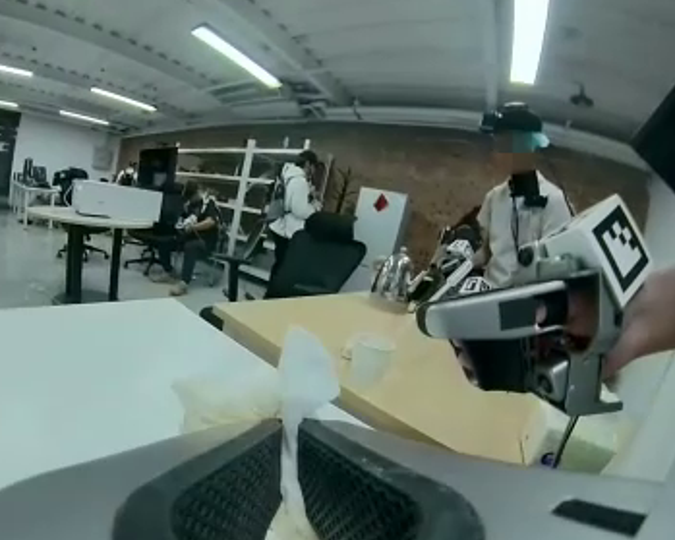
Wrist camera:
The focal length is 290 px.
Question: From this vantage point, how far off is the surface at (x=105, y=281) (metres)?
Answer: Depth: 2.395 m.

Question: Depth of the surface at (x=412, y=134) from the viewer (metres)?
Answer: Depth: 3.561 m.

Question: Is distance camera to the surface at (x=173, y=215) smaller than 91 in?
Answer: No

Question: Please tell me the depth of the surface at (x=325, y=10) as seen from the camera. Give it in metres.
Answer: About 2.131 m.

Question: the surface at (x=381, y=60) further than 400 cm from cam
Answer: No

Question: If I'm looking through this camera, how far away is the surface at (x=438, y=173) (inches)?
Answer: Estimated at 136.3 in.

